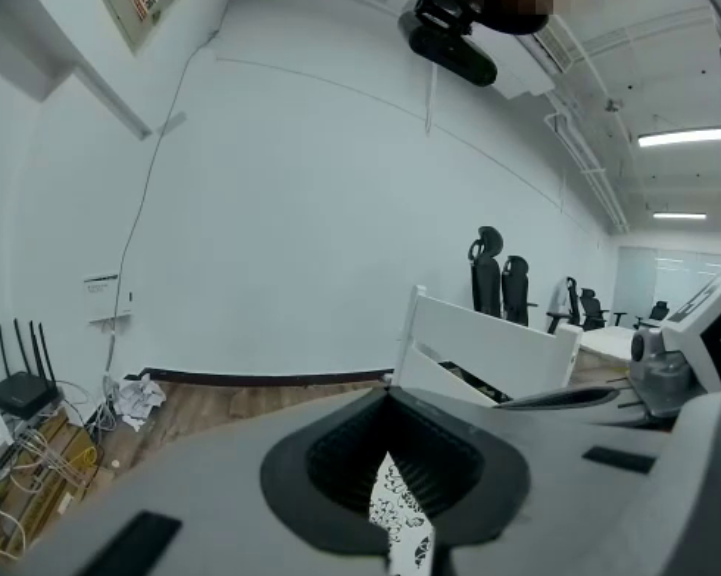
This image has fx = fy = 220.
Given the spot at 514,128 and the spot at 358,303, the farther one from the lens is the spot at 514,128.
Between the spot at 172,253 and the spot at 528,341, the object deeper in the scene is the spot at 172,253.
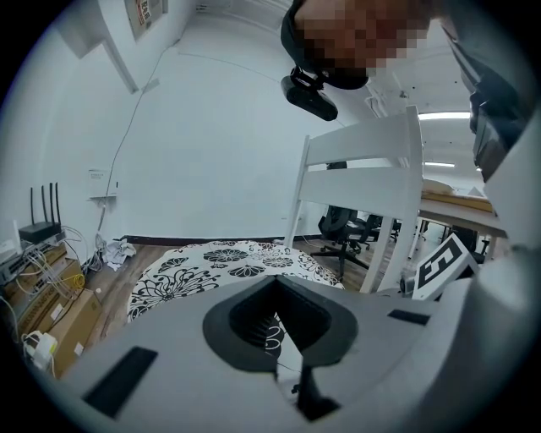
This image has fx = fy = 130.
Given the spot at 232,169 and the spot at 288,144, the farther one from the lens is the spot at 288,144.
Between the spot at 350,122 and the spot at 368,186, the object deeper in the scene is the spot at 350,122.
